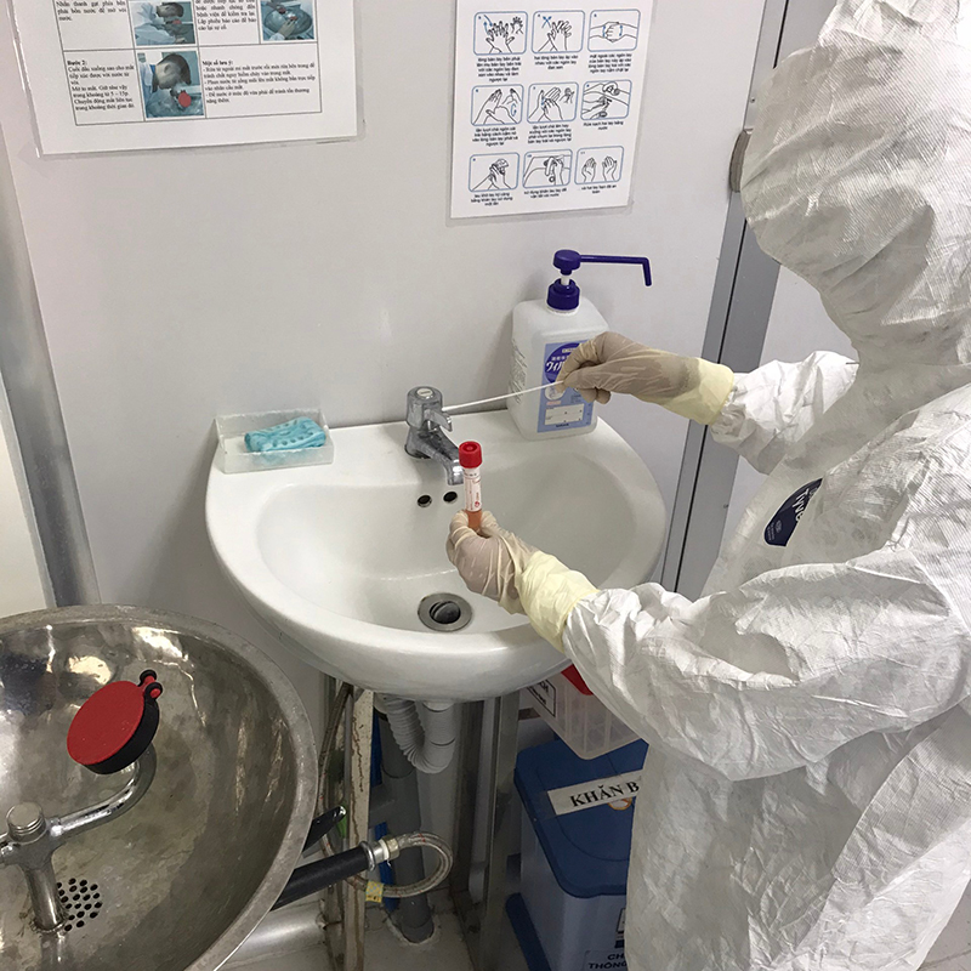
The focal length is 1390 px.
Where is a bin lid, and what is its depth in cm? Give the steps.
Location: (583, 829)
Edge pixels: (557, 738), (602, 895)
Span in pixels = √((602 − 557)² + (895 − 738)²) = 163 px
Real span ≈ 21.6 cm
Distance from the camera = focal length × real span ÷ span in pixels = 1390 × 21.6 ÷ 163 = 184.2 cm
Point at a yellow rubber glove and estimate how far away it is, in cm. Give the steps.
Location: (648, 376)
Edge pixels: (565, 361), (730, 393)
Span in pixels = √((730 − 565)² + (393 − 361)²) = 168 px
Real span ≈ 19.2 cm
Distance from the camera = focal length × real span ÷ span in pixels = 1390 × 19.2 ÷ 168 = 158.9 cm
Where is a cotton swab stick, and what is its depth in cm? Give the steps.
Location: (494, 399)
Edge pixels: (443, 410), (551, 386)
Span in pixels = √((551 − 443)² + (410 − 386)²) = 111 px
Real span ≈ 13.5 cm
Distance from the camera = focal length × real span ÷ span in pixels = 1390 × 13.5 ÷ 111 = 169.1 cm
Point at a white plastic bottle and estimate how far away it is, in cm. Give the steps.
Location: (552, 347)
Edge pixels: (533, 437), (579, 255)
Span in pixels = √((579 − 533)² + (437 − 255)²) = 188 px
Real span ≈ 21.9 cm
Distance from the camera = focal length × real span ÷ span in pixels = 1390 × 21.9 ÷ 188 = 161.9 cm
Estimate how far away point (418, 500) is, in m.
1.622
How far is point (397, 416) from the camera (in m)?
1.681
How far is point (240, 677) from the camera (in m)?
1.333
